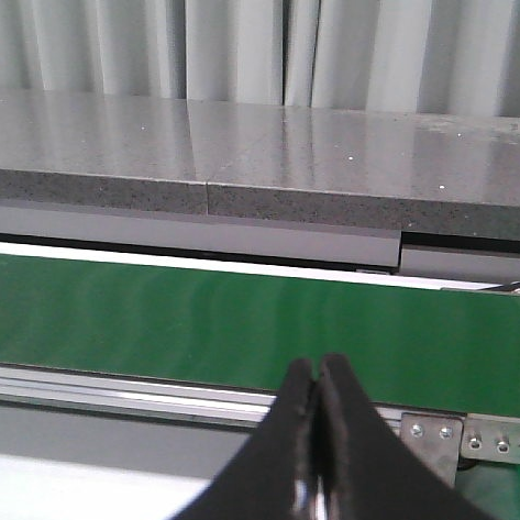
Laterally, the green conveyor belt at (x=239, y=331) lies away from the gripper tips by 0.055 m left.
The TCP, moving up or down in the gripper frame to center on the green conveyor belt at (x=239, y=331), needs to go 0.113 m down.
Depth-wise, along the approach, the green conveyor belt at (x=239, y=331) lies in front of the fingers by 0.233 m.
